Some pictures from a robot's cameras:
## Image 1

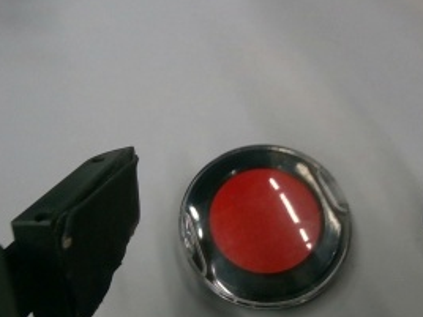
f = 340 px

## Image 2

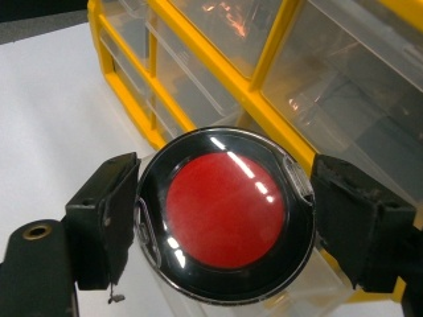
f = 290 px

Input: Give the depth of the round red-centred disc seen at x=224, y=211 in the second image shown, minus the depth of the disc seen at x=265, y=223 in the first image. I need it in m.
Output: -0.043 m
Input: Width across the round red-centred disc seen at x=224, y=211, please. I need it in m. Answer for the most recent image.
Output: 0.031 m
